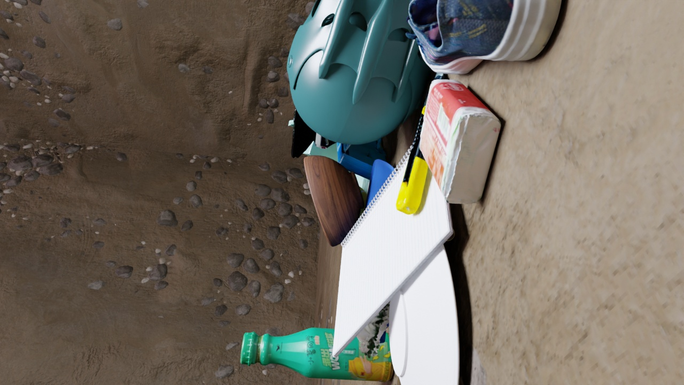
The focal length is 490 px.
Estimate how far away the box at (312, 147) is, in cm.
101.8
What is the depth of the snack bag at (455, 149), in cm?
43.3
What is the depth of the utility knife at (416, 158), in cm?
52.0
